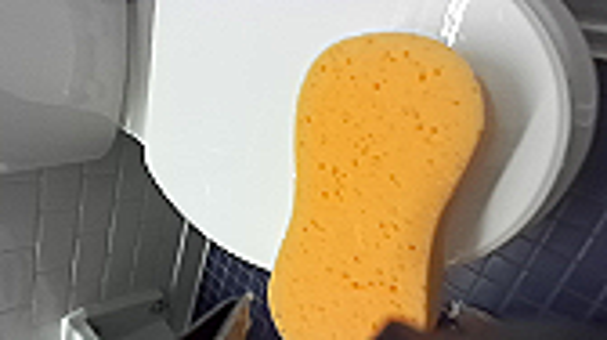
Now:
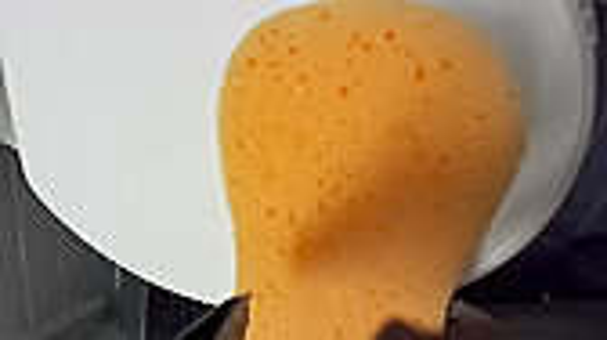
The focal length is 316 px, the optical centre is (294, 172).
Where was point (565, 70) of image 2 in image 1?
[541, 88]
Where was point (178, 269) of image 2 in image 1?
[242, 234]
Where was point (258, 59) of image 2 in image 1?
[327, 66]
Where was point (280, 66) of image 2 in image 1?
[339, 71]
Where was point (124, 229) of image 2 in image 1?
[207, 199]
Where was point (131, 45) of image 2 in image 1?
[242, 64]
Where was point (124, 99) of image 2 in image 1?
[229, 101]
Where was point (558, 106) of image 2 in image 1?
[536, 113]
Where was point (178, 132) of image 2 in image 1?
[262, 125]
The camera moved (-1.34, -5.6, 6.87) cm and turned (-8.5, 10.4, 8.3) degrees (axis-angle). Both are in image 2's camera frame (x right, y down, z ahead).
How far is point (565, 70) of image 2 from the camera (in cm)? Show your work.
Match in image 1: (541, 88)
Lens distortion: small
Without the rotation = (541, 88) rotated by (8.5, -10.4, -8.3) degrees = (454, 19)
Disparity in x = 454 - 565 = -111 px
Pixels from centre = 454 - 294 = 160 px
Depth = (focal length * move right - pixels from centre * move ahead) / disparity = (316 * (-1.34) - 160 * 6.87) / (-111) = (-423.44 - 1099.2) / (-111) = -1522.64 / (-111) = 13.7 cm
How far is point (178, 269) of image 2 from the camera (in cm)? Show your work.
Match in image 1: (242, 234)
Lens distortion: small
Without the rotation = (242, 234) rotated by (8.5, -10.4, -8.3) degrees = (189, 199)
Disparity in y = 199 - 269 = -70 px
Pixels from centre = 199 - 172 = 27 px
Depth = (focal length * move down - pixels from centre * move ahead) / disparity = (316 * (-5.6) - 27 * 6.87) / (-70) = (-1769.6 - 185.49) / (-70) = -1955.09 / (-70) = 27.9 cm
